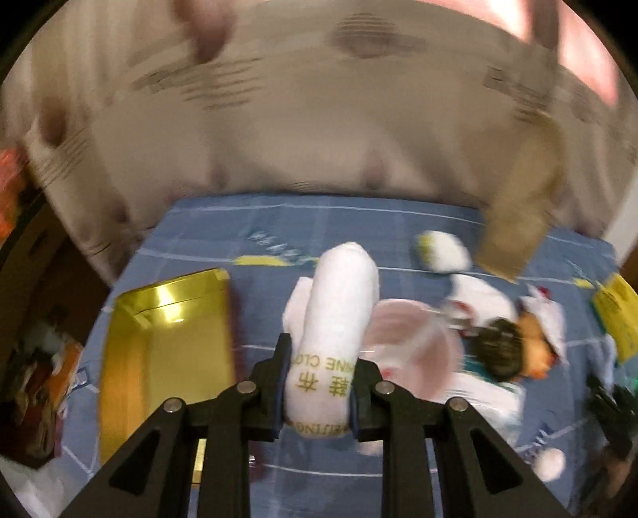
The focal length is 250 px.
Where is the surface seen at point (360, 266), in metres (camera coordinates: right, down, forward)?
(0.020, -0.003, 0.104)

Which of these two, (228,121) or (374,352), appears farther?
(228,121)

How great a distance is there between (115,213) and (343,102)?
0.64 m

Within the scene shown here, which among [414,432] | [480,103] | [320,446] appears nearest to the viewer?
[414,432]

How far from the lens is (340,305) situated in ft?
0.32

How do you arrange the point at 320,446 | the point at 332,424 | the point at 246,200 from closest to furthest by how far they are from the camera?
the point at 332,424 → the point at 320,446 → the point at 246,200

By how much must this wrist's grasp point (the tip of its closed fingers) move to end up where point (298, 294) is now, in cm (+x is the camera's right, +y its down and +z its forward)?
(-0.9, -2.3, 0.9)

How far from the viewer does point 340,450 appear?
0.18 metres

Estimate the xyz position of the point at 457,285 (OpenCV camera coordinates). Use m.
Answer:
(0.181, 0.014, 0.271)

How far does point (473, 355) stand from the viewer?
22.3 cm

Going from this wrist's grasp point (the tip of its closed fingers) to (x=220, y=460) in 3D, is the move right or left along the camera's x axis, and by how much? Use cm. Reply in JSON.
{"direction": "left", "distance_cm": 2.3}

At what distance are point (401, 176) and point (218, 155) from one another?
32.8cm

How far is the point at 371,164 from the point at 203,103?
0.30 metres

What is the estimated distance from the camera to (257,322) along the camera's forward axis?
0.28 meters

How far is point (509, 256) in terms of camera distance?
0.27 m

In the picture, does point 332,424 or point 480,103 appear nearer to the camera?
point 332,424

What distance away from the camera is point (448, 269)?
0.28 metres

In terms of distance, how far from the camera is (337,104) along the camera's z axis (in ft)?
0.98

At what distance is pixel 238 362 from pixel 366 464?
16.1 cm

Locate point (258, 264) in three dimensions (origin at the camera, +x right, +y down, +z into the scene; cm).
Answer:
(-7.9, -1.4, 33.9)

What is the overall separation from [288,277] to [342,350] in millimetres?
237

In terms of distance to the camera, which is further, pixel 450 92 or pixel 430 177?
pixel 430 177

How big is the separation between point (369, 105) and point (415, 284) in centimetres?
26.9

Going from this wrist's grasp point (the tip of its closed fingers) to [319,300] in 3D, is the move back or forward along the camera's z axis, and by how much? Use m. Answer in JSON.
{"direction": "back", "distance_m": 0.031}

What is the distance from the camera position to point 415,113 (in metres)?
0.29

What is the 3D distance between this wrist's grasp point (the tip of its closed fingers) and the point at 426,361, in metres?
0.12

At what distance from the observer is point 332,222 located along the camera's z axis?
382 mm
